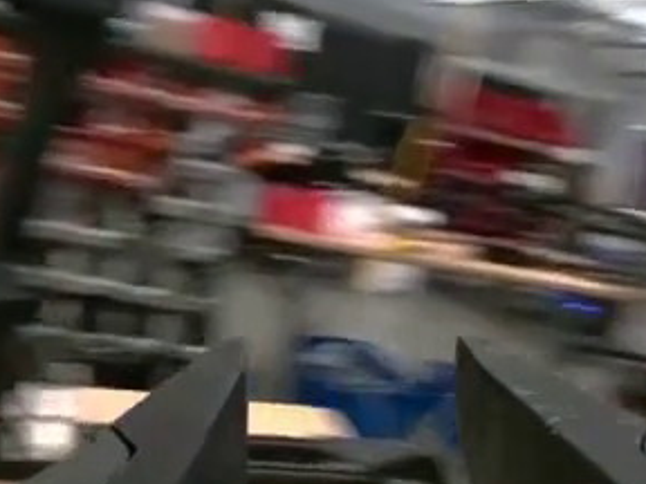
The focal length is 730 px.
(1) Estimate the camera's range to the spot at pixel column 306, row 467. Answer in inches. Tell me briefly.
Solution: The spot at pixel column 306, row 467 lies at roughly 27.2 in from the camera.
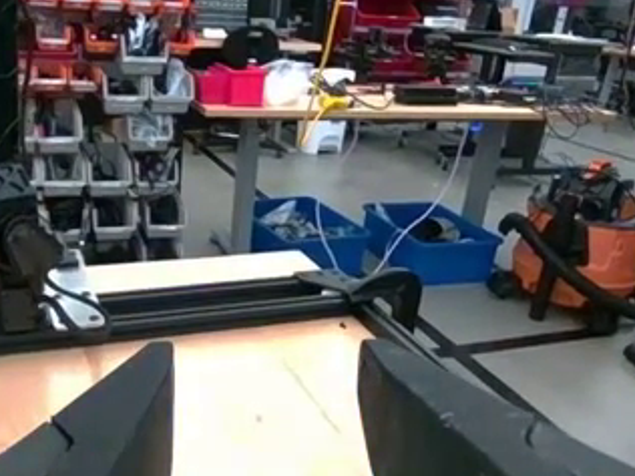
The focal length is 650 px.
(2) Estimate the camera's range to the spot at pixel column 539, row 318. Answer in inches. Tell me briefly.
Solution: The spot at pixel column 539, row 318 lies at roughly 107.9 in from the camera.
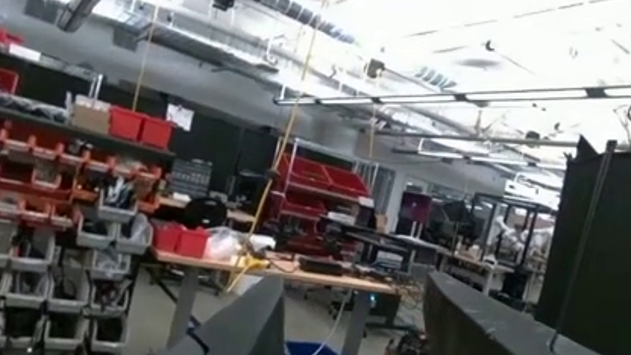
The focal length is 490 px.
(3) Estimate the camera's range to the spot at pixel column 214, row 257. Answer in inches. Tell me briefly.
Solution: The spot at pixel column 214, row 257 lies at roughly 91.1 in from the camera.
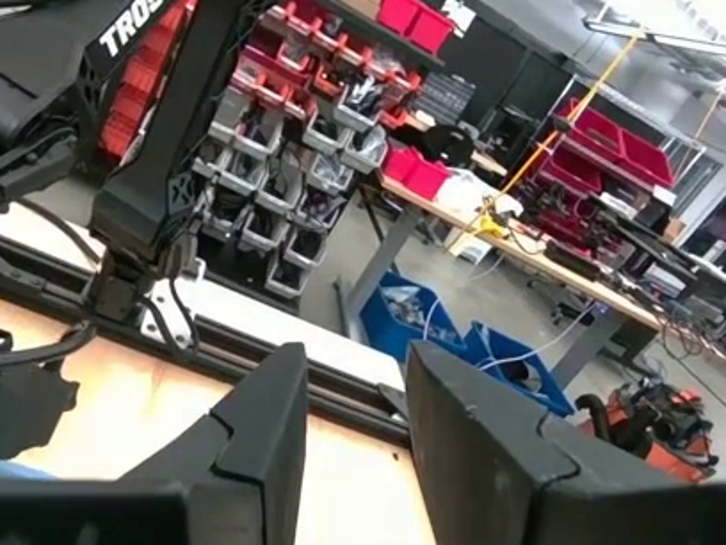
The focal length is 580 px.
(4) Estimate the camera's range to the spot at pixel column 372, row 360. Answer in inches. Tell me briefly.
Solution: The spot at pixel column 372, row 360 lies at roughly 30.4 in from the camera.
